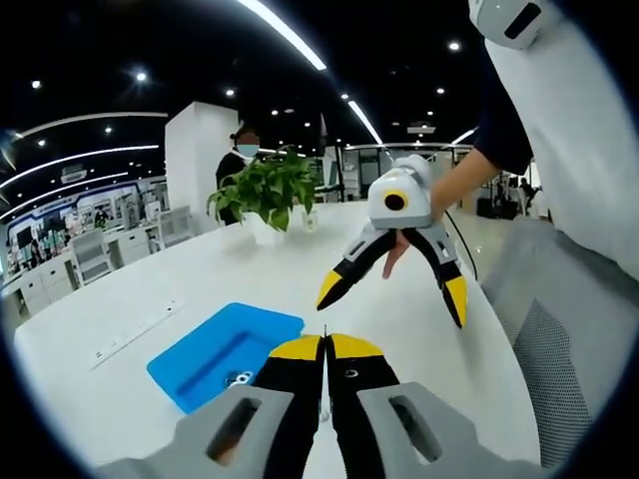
camera to pixel (x=235, y=182) distance pls
[cm] Answer: 71
Report the depth value at pixel (x=344, y=79). [cm] Answer: 287
Looking at this photo, what's the depth of pixel (x=438, y=123) in cm? Answer: 449
Which is the more distant of pixel (x=282, y=68) and pixel (x=320, y=218)? Answer: pixel (x=282, y=68)
Next: pixel (x=366, y=159) or pixel (x=172, y=205), which is closer to the camera? Answer: pixel (x=172, y=205)
